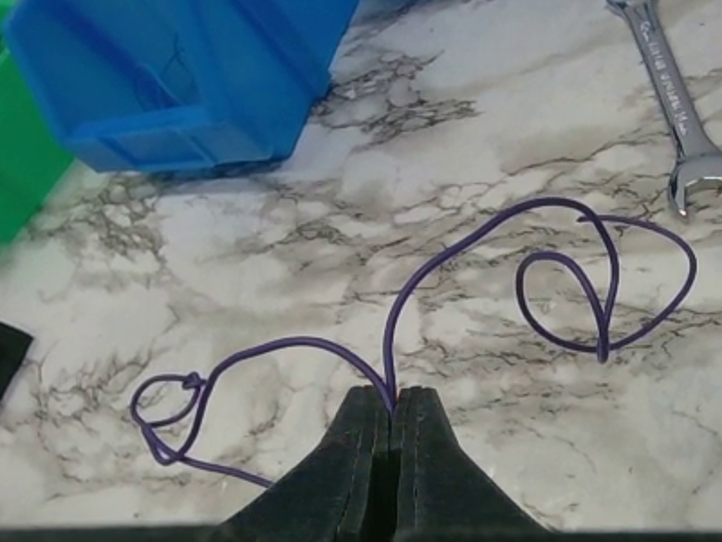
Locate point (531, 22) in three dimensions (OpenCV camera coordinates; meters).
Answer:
(0.088, -0.127, 0.363)

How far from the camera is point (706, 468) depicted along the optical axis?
214mm

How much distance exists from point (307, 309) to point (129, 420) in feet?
0.378

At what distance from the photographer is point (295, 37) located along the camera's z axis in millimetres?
398

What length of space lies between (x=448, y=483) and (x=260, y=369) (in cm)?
26.1

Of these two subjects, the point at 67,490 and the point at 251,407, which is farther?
the point at 67,490

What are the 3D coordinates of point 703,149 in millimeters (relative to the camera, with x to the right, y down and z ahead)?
(134, -48, 268)

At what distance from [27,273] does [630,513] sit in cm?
43.2

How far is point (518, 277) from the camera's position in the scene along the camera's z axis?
0.289 meters

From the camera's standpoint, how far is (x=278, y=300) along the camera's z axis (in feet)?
1.178

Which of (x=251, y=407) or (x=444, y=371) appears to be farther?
(x=251, y=407)

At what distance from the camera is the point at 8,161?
0.522 m

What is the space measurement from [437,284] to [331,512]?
0.233 m

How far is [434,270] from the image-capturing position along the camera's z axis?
1.035 feet

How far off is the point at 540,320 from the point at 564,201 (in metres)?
0.056

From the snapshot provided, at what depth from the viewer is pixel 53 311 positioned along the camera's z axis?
1.528 feet

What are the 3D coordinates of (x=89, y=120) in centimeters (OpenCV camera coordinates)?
(-16.4, -9.1, 45.1)

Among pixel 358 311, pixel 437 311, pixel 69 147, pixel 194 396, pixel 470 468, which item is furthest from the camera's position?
pixel 69 147

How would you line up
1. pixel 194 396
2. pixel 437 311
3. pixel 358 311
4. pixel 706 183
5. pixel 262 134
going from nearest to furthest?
pixel 706 183, pixel 437 311, pixel 358 311, pixel 194 396, pixel 262 134

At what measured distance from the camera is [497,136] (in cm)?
33.5

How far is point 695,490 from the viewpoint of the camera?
0.697ft

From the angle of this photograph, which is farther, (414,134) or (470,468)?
(414,134)

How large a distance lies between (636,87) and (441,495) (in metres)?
0.270
